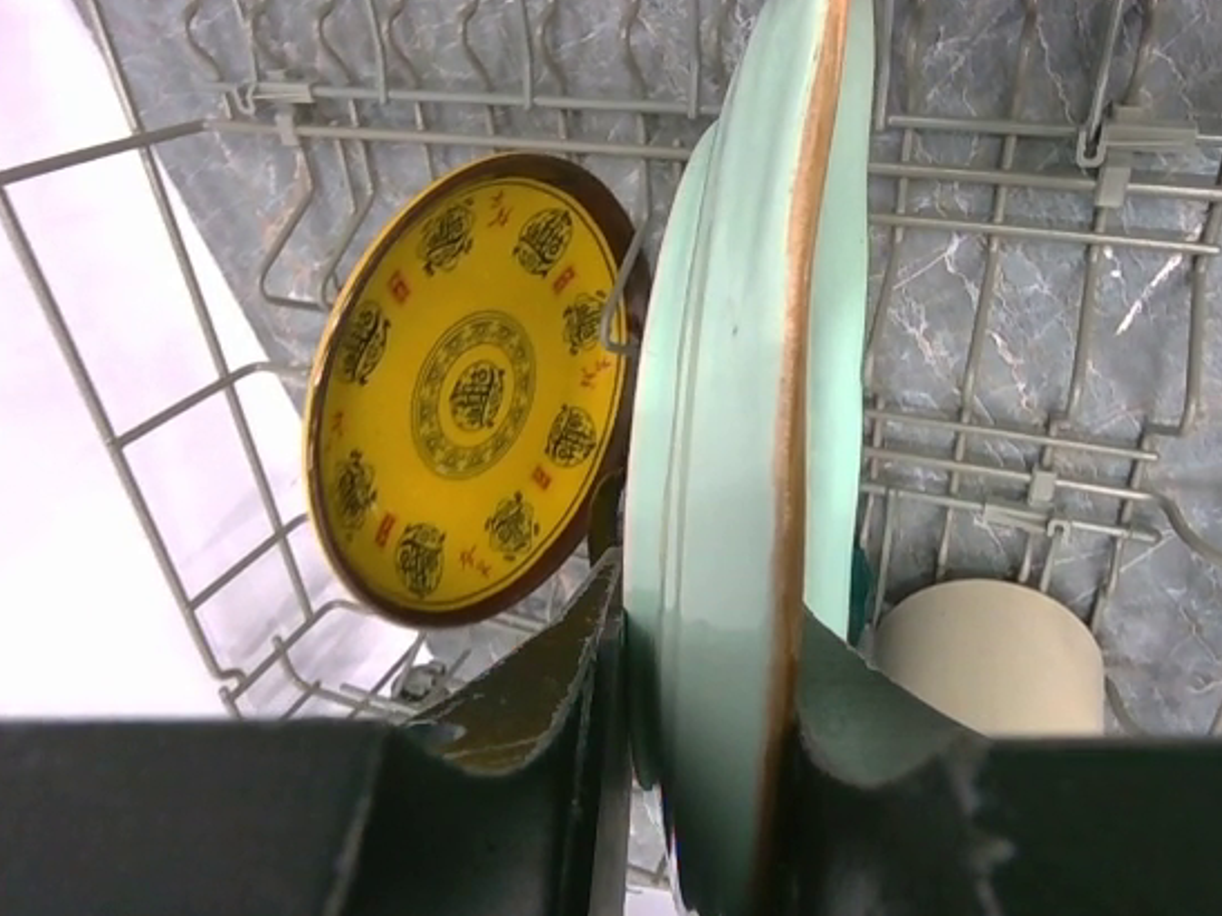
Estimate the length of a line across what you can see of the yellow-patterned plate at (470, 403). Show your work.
Physical size ≈ 14.1 cm
Edge pixels: (470, 166), (470, 622)
Apparent size = 622 − 166 = 456 px
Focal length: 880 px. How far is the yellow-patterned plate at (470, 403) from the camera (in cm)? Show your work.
Depth = focal length × physical size / apparent size = 880 × 14.1 / 456 = 27.2 cm
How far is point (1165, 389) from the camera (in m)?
0.28
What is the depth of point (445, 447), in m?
0.27
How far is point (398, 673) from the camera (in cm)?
49.0
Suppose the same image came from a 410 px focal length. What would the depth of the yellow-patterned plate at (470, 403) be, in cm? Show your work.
Depth = focal length × physical size / apparent size = 410 × 14.1 / 456 = 12.7 cm
